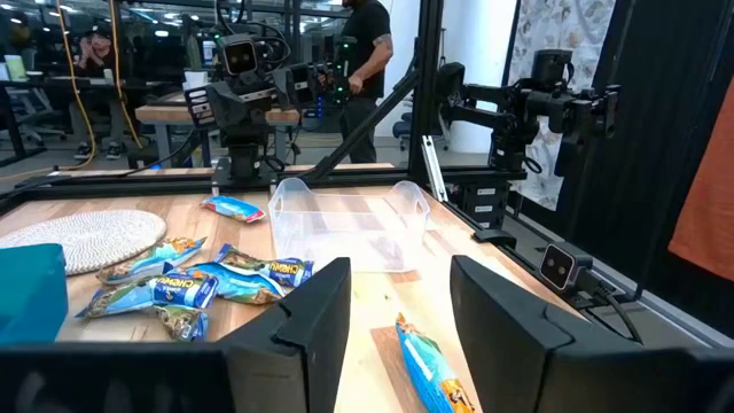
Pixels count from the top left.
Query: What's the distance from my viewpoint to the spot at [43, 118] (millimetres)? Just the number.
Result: 3246
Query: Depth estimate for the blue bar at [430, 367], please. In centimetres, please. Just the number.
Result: 28.4
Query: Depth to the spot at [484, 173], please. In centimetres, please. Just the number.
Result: 85.8
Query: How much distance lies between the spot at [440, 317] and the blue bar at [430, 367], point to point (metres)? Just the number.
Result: 0.109
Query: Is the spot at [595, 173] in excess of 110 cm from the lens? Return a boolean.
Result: true
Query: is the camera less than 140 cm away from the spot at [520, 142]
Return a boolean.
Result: true
